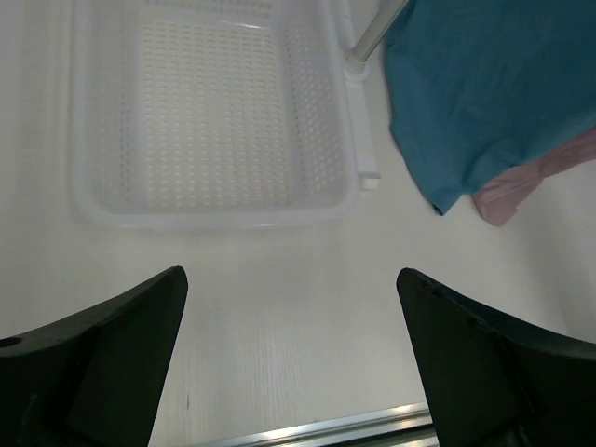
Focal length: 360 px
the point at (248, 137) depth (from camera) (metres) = 0.46
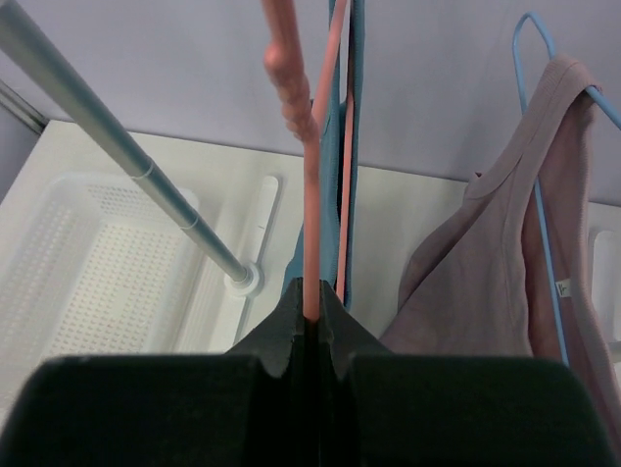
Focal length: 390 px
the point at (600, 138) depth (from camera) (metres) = 0.48
